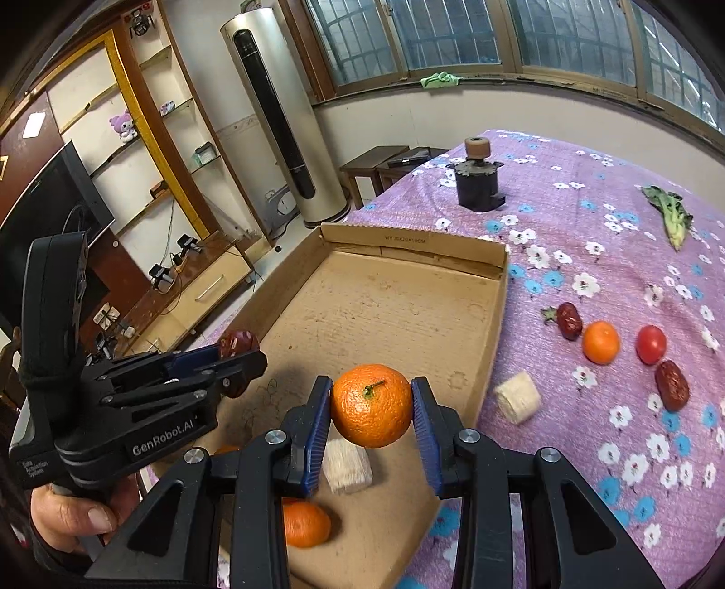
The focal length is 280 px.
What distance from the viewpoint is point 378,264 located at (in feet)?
0.948

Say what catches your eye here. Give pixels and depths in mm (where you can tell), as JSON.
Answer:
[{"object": "green leaf vegetable", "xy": [671, 213]}, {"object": "pale block", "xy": [518, 397], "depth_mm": 144}, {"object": "tomato", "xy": [651, 345]}, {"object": "purple flowered cloth", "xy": [589, 227], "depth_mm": 254}]

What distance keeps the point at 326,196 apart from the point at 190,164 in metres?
1.026

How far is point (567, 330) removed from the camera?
178mm

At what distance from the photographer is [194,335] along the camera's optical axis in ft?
5.080

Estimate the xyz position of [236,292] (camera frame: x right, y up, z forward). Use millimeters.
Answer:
(-882, 130, 1709)

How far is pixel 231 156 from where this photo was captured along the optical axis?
1.552 m

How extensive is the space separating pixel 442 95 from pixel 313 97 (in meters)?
0.997

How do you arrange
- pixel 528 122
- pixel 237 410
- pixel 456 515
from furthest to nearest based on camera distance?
pixel 528 122, pixel 237 410, pixel 456 515

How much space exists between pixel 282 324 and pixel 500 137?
0.610m

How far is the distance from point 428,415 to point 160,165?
2.018 metres

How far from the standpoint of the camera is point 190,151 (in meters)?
1.353

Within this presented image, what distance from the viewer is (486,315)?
0.721 feet

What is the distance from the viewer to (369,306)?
9.96 inches

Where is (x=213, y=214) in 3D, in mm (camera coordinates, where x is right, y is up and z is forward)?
(-1085, 681, 1638)

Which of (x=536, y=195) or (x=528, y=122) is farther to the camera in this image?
(x=528, y=122)

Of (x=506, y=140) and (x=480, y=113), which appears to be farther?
(x=480, y=113)

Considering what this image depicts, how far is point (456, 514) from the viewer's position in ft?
0.430
